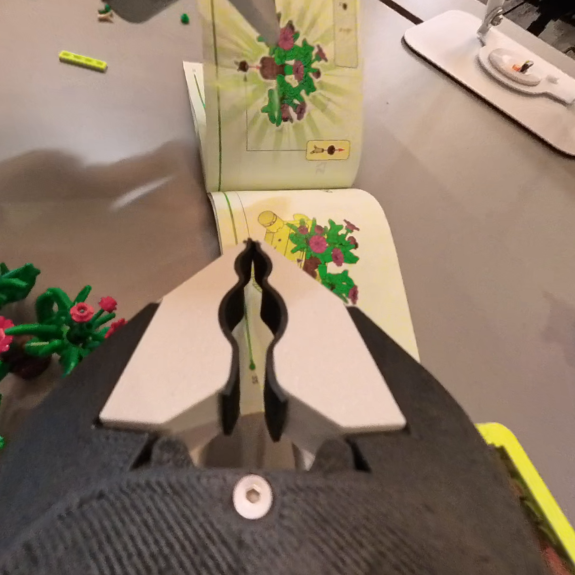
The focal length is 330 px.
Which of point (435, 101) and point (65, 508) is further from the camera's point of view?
point (435, 101)

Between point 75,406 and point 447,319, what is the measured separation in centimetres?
20.5

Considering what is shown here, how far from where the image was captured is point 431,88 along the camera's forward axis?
0.33 m

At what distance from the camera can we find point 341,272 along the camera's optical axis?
7.23 inches

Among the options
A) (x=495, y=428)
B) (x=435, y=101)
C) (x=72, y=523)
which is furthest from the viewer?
(x=435, y=101)

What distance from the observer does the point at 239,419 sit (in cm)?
15.3

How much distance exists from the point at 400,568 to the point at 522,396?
7.82 inches

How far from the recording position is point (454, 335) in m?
0.21

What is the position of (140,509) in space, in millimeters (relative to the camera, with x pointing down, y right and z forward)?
(33, -22, 48)

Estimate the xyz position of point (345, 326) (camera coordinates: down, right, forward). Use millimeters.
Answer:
(10, 15, 90)

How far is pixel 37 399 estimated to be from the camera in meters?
0.13

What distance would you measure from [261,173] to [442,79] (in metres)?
0.28

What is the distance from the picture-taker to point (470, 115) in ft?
1.08

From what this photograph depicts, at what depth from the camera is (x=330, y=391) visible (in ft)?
0.24

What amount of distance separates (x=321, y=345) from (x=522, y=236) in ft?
0.84

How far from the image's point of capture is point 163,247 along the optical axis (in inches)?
6.99

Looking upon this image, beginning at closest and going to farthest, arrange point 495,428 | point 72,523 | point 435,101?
point 72,523, point 495,428, point 435,101

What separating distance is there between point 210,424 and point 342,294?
12.3 cm

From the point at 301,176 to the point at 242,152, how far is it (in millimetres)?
43

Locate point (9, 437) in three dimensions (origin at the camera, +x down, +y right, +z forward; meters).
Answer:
(0.060, -0.112, 0.123)

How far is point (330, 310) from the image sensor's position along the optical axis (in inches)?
3.76
